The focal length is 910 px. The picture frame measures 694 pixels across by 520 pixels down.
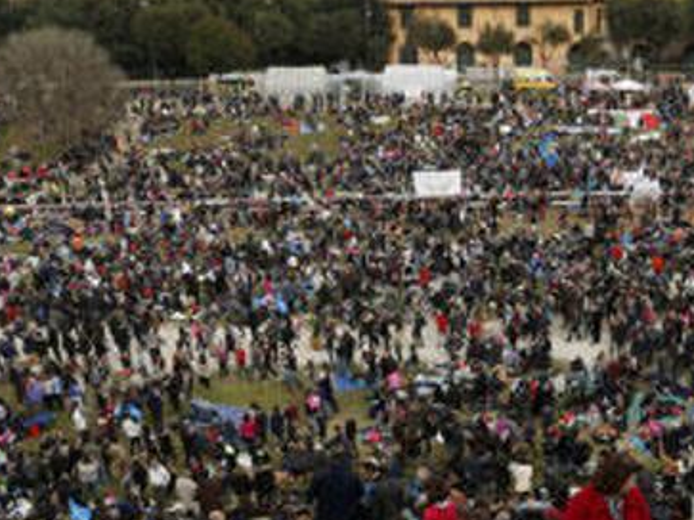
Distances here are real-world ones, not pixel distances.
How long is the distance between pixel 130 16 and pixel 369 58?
51.7 ft

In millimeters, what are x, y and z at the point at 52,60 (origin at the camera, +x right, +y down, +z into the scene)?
(-13580, -9327, 45956)

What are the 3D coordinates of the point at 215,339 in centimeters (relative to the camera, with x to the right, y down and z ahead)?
(-345, 216, 2522)

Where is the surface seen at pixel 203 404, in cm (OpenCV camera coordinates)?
(-318, 330, 2126)

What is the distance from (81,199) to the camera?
3711cm

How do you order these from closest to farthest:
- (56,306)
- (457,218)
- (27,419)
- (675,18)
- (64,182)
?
(27,419)
(56,306)
(457,218)
(64,182)
(675,18)

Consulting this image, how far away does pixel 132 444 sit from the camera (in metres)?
18.7

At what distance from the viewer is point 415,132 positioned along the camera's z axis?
141 ft

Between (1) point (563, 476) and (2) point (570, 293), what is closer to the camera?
(1) point (563, 476)

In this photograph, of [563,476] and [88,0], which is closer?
[563,476]

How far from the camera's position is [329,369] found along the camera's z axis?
21632 millimetres

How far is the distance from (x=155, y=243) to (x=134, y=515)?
17010 millimetres

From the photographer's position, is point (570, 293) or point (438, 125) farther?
point (438, 125)

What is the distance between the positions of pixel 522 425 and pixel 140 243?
16.2m

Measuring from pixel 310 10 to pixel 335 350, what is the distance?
45.3 metres

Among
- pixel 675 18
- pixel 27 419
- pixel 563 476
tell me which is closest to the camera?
pixel 563 476

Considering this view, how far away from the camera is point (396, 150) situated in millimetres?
39847

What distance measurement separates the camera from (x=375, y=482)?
32.8 ft

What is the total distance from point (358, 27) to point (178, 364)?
4601cm

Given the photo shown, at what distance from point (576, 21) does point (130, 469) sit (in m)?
54.9

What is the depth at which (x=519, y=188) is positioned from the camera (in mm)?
34259

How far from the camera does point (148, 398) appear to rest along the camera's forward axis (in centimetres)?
1993

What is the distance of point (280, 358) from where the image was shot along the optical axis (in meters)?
23.4
